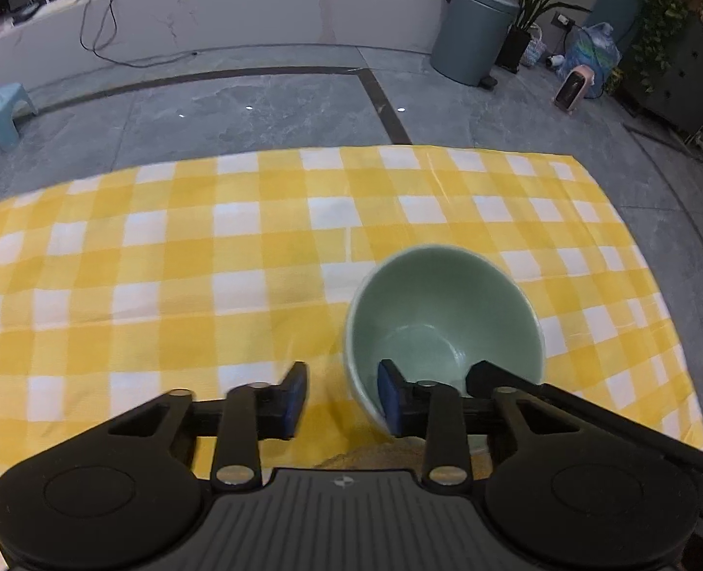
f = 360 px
What's the distance between the yellow checked tablecloth @ (195, 250) and the pale green bowl @ (443, 309)? Tell me briefly.
Answer:
15cm
Estimate the camera's range to the yellow checked tablecloth @ (195, 250). Tell me briefly.
Answer:
Looks like 21cm.
Check whether the distance from the camera to the grey bin @ (474, 32) is below 200cm. Yes or no?
Answer:
Yes.
Estimate the distance from the camera to the pale green bowl @ (443, 309). Tell me briefly.
Answer:
I'd say 18cm.
is the spot at (428, 267) more distant from the lens than the spot at (214, 147)
Yes or no?
Answer:
No.
